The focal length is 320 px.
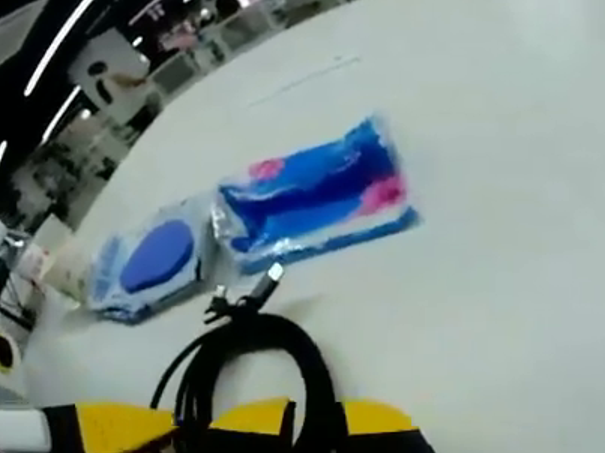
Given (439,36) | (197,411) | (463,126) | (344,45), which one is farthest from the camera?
(344,45)

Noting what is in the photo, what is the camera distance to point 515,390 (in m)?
0.09

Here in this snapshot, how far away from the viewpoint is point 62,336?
346mm

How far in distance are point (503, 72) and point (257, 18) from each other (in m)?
2.51

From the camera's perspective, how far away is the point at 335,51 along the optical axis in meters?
0.46

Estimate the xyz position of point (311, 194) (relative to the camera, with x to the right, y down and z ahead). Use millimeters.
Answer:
(6, -22, 212)

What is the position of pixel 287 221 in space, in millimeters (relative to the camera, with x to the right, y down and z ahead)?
(-10, -4, 218)

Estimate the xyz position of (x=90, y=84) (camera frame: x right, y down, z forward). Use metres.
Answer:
(-3.103, -2.153, 3.579)

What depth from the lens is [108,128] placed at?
3.26m

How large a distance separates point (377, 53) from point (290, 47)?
0.34 m

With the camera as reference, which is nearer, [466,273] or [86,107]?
[466,273]

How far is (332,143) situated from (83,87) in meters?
5.10

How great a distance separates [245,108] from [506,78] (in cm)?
37.5

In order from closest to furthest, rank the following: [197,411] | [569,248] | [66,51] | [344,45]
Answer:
1. [569,248]
2. [197,411]
3. [344,45]
4. [66,51]

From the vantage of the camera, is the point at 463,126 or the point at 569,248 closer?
the point at 569,248

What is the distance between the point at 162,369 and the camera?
0.651ft

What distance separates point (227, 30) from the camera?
2.14 meters

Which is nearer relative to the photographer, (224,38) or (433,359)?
(433,359)

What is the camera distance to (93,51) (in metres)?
3.35

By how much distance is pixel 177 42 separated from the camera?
9.180 ft

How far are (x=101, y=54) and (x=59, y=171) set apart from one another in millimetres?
1875

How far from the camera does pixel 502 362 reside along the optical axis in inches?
4.04

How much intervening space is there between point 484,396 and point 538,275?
0.06m
